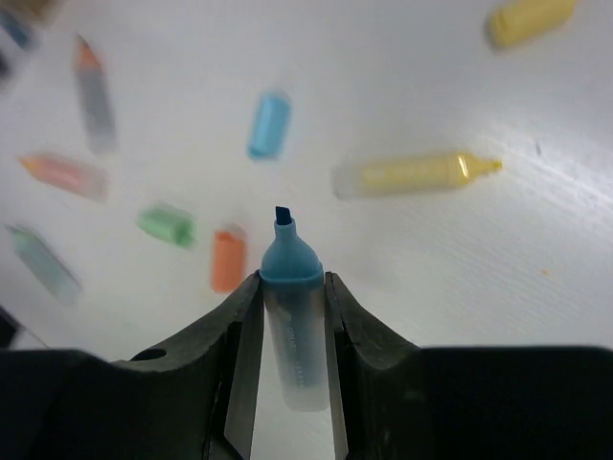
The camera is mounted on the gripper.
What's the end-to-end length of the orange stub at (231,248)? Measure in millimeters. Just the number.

45

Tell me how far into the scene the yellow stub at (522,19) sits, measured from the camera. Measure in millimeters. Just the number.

218

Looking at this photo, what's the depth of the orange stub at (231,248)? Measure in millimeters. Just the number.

279

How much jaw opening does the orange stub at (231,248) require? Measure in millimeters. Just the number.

23

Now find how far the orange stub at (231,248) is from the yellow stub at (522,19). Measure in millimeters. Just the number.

235

